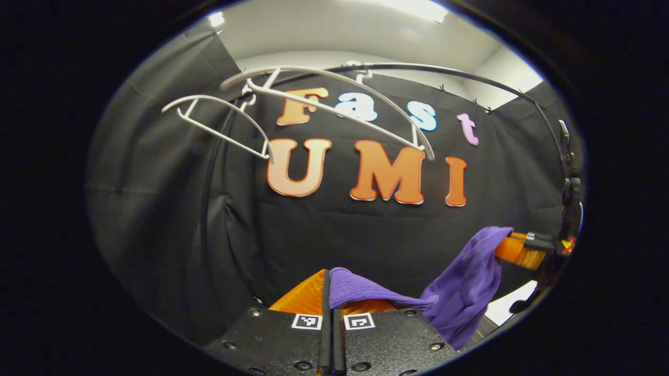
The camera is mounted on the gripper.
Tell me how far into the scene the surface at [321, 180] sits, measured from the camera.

~73.2 cm

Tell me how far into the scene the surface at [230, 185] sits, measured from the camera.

~75.4 cm

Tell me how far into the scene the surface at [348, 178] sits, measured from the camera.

~72.1 cm

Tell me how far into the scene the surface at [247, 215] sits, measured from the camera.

~75.8 cm

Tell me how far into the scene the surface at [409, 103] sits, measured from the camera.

~78.7 cm

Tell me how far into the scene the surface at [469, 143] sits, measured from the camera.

~72.1 cm

